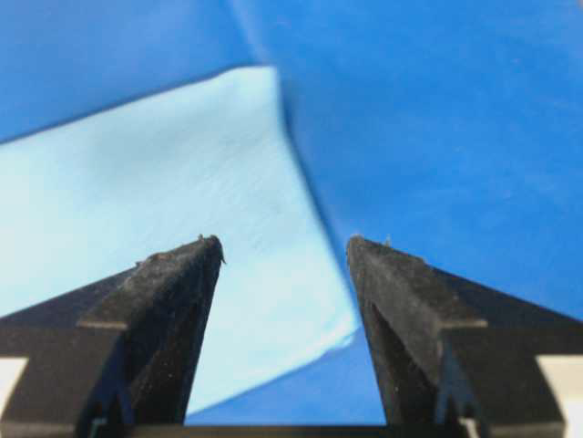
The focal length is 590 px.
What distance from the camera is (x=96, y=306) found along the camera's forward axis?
0.318 feet

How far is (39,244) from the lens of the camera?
26.2 cm

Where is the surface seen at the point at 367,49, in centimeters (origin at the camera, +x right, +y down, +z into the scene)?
(4.0, -8.9, 29.7)

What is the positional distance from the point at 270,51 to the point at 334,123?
0.048 meters

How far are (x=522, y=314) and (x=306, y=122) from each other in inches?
8.14

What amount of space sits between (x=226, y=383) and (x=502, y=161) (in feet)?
0.558

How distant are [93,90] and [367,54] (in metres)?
0.135

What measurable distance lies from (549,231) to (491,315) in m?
0.218

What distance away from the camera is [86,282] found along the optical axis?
10.24 inches

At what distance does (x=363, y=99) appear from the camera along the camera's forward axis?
0.292 metres

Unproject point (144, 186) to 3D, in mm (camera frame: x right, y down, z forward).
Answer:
(-66, -19, 271)

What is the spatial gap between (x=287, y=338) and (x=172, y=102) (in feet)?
0.401

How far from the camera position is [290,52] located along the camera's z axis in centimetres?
29.3

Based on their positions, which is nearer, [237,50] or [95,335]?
[95,335]

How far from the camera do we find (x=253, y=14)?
295mm

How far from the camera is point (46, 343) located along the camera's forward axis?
0.083 meters

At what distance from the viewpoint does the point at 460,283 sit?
106mm

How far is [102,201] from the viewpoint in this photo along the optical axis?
26.8 cm

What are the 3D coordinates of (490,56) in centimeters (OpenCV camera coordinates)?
(10.4, -8.8, 30.4)

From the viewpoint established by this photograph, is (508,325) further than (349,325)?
No

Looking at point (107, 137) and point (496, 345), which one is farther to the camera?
point (107, 137)
